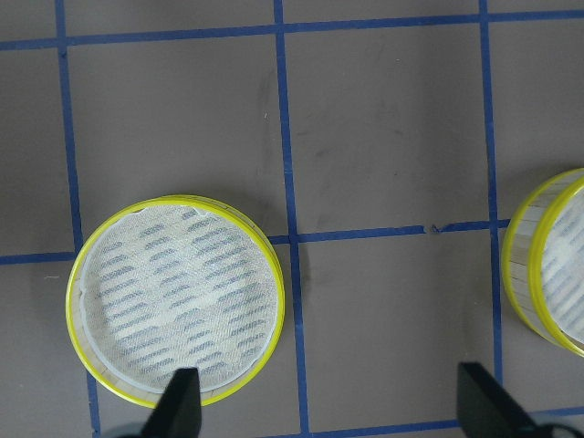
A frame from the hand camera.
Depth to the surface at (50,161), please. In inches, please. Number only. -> 18.7
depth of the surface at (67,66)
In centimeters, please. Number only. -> 47.1
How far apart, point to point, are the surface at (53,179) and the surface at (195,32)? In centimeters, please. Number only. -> 23.1
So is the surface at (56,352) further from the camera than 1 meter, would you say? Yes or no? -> no
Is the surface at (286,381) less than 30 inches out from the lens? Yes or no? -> yes
